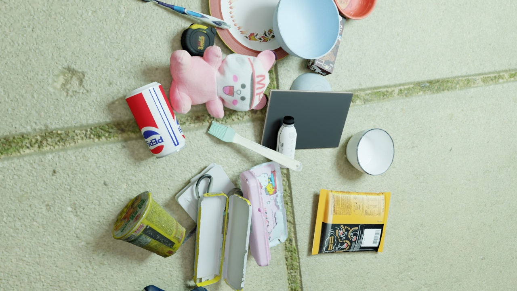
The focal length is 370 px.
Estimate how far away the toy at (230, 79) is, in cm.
74.0
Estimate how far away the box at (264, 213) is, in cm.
79.3
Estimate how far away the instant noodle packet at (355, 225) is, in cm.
92.9
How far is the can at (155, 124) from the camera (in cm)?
70.1
